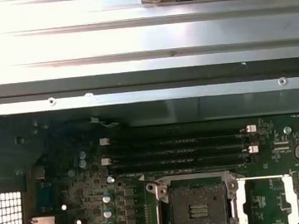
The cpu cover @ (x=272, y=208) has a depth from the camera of 31 cm.
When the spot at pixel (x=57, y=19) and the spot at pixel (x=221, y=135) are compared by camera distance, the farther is the spot at pixel (x=57, y=19).
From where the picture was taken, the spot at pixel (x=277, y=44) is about 36 cm away.
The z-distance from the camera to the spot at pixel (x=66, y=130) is 34 cm.
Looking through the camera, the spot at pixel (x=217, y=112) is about 30 cm away.
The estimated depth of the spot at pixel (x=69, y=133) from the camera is 35 cm.
